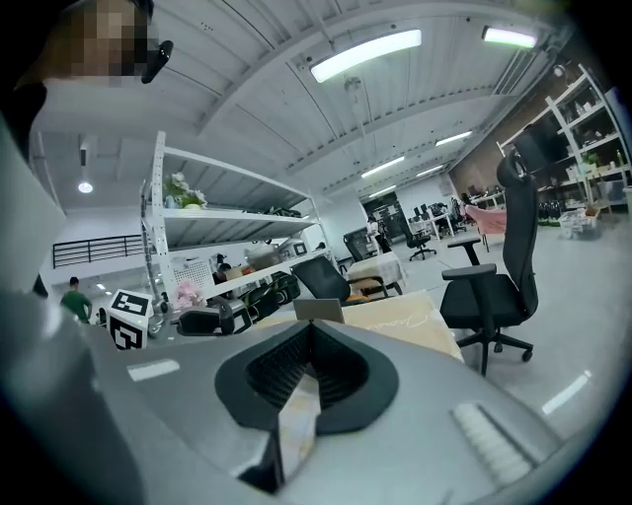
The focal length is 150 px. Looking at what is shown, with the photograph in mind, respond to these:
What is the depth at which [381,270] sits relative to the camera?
61.03 inches

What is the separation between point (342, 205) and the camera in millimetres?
5014

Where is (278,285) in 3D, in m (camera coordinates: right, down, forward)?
(-0.334, 0.388, 1.448)

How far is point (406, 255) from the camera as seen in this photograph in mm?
3737

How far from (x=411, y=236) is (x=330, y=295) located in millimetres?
3155

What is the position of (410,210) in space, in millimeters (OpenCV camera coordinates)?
(3256, -1207, 4385)

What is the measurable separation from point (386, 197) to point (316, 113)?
3.665 meters

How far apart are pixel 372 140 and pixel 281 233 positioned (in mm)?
2845

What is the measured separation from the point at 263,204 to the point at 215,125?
116.3 centimetres

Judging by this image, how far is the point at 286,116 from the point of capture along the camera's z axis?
1.686 meters

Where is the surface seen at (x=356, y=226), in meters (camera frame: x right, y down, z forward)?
(1.500, -0.690, 4.886)

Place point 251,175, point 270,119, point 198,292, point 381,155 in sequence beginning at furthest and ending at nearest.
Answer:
point 381,155, point 270,119, point 251,175, point 198,292

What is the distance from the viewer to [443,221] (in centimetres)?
377.5

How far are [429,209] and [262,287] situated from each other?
15.418 feet

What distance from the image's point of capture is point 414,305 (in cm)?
39.6

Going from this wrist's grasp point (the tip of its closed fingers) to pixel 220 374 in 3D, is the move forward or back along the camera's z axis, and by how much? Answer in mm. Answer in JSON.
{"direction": "back", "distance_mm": 59}

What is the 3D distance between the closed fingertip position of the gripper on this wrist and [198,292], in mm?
490

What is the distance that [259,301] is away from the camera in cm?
113.5

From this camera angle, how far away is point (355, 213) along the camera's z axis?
4.859 m

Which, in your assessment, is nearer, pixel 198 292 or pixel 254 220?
pixel 198 292

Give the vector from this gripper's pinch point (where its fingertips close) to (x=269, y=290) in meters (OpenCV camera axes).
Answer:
(-0.381, 0.340, 1.178)

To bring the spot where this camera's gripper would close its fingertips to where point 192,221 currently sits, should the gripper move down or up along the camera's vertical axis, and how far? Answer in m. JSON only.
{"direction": "up", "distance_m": 0.205}

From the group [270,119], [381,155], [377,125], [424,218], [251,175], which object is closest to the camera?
[251,175]

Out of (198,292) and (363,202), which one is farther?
(363,202)

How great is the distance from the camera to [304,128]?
2.017 meters

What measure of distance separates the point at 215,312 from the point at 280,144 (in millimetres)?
2734

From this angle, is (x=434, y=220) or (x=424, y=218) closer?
(x=434, y=220)
